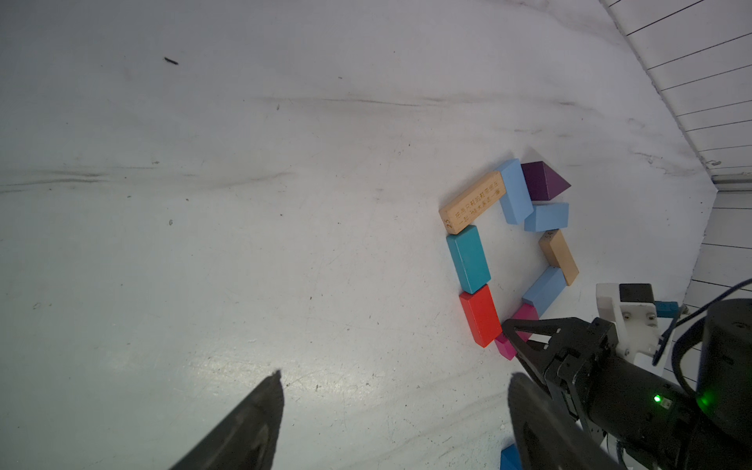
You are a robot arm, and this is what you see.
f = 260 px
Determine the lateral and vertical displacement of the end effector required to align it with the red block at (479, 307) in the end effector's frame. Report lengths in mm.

right 100 and down 102

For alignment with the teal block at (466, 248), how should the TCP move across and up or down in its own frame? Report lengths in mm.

right 81 and down 42

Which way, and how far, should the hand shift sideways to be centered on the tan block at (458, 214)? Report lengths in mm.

right 71

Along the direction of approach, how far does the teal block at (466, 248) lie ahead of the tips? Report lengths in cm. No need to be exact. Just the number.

16

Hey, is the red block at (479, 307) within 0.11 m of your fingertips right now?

no

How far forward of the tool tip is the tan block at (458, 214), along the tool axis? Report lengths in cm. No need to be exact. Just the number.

17

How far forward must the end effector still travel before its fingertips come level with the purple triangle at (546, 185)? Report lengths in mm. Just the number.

210

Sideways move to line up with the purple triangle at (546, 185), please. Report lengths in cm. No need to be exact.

right 17

